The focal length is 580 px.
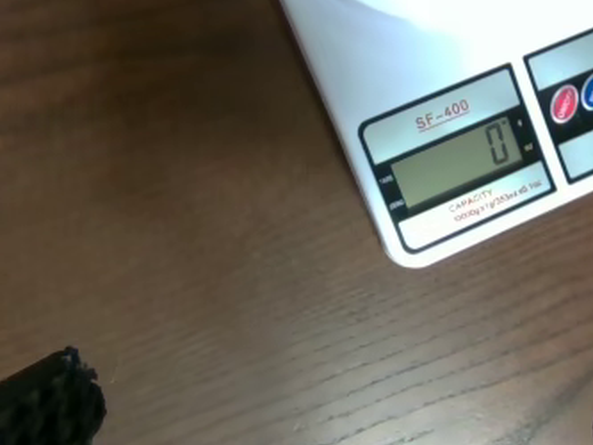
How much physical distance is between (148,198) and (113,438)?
0.311 feet

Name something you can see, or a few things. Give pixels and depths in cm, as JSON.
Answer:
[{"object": "grey display", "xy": [465, 166], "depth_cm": 22.2}]

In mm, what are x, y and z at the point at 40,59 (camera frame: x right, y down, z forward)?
(-102, -66, 239)

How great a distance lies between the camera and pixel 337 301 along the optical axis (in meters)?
0.239

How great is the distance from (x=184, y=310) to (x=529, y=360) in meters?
0.145

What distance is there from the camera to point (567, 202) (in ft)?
0.742

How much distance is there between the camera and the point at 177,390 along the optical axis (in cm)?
23.8

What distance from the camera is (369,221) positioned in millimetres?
240

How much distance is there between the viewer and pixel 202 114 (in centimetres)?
23.9

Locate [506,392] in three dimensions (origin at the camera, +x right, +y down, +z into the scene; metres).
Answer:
(0.089, 0.072, 0.240)

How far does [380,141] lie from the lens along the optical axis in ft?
0.720

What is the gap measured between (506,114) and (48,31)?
0.614ft

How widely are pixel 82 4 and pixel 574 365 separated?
10.02 inches

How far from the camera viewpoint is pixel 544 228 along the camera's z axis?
240 mm

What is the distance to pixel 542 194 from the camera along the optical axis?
22.5 cm
